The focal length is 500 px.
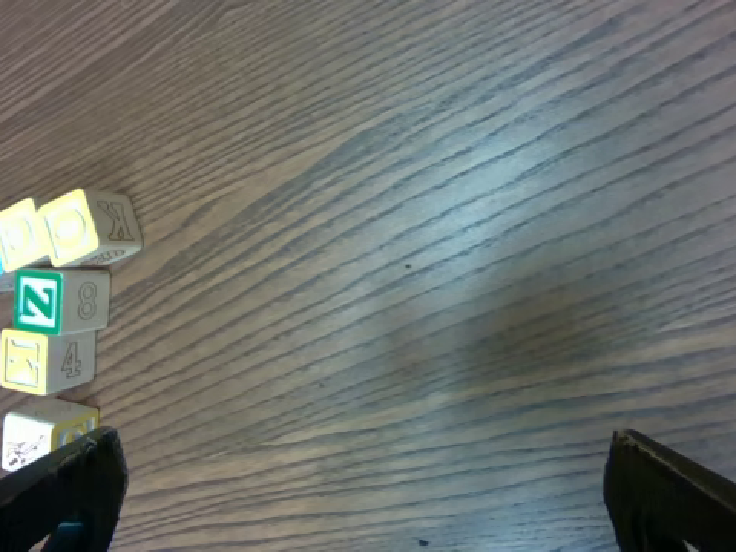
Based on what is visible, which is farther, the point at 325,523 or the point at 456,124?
the point at 325,523

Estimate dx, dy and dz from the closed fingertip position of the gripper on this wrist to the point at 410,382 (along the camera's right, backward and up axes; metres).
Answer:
(0.020, -0.125, -0.012)

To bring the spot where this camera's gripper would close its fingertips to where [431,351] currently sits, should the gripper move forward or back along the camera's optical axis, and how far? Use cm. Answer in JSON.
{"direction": "forward", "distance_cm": 12.2}

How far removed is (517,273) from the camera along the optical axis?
0.675ft

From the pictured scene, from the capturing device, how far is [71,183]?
0.266 meters

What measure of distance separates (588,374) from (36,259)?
10.06 inches

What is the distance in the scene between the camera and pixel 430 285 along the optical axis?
0.216 m

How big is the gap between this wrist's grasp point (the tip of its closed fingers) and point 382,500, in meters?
0.146

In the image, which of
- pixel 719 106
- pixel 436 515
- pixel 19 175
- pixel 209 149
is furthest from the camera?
pixel 19 175

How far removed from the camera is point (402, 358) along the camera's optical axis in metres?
0.220

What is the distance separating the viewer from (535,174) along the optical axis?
203 mm

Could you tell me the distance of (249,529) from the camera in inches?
9.59

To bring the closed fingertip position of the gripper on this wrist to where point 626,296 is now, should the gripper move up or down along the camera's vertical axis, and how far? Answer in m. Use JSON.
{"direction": "up", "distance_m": 0.026}

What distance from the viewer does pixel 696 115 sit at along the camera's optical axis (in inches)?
7.34

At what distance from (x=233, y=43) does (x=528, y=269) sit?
17.3cm

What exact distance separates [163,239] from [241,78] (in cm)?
8.9

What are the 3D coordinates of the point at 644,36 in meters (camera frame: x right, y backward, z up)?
(0.106, -0.190, 0.092)

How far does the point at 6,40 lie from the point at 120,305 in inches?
6.57

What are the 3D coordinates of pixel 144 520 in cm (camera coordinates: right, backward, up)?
(-11.8, -26.0, -12.9)

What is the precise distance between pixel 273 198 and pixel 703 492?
200 mm

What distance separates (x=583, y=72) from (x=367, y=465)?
0.623 feet

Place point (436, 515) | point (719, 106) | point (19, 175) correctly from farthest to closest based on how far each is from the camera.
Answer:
point (19, 175) > point (436, 515) > point (719, 106)

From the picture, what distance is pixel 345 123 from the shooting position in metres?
0.224

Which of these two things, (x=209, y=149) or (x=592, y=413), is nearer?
(x=592, y=413)

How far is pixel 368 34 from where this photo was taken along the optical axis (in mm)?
219

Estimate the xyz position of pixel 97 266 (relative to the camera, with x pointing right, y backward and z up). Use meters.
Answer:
(-0.141, -0.256, 0.005)
